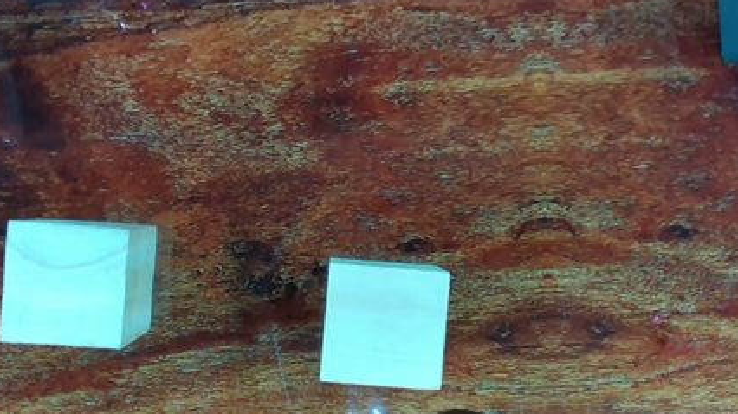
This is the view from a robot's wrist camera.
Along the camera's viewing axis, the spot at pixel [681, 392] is 18 inches out.
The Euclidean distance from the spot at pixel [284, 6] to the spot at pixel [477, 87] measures 5 inches.
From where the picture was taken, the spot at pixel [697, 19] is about 18 inches away.
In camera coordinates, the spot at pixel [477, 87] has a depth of 17 inches.
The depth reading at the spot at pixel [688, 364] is 18 inches.
